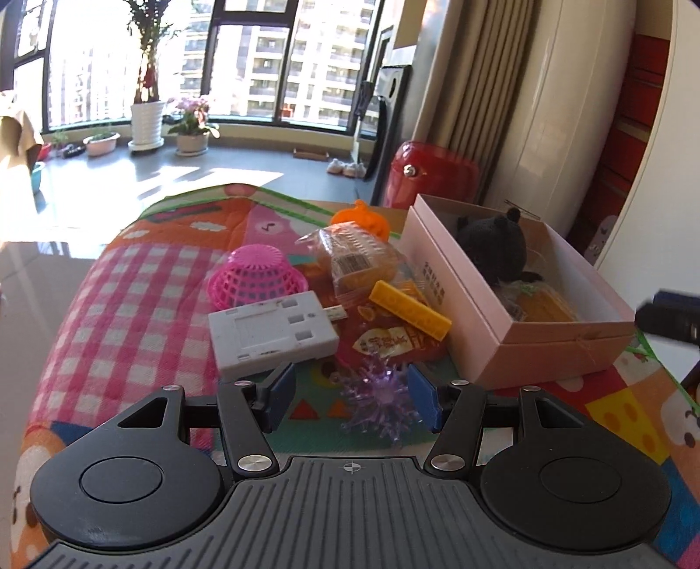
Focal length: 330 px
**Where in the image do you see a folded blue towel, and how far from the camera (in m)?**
This photo doesn't show any folded blue towel.

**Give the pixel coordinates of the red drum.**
[433, 175]

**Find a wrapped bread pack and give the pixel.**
[355, 258]

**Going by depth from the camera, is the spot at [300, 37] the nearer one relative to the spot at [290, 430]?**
Nope.

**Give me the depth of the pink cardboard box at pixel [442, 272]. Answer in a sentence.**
In this image, the depth of the pink cardboard box at pixel [442, 272] is roughly 0.264 m.

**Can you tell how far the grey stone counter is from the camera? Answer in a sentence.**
I can't see the grey stone counter here.

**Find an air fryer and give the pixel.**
I don't see the air fryer anywhere in the frame.

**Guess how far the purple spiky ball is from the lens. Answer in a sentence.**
The purple spiky ball has a depth from the camera of 0.195 m.

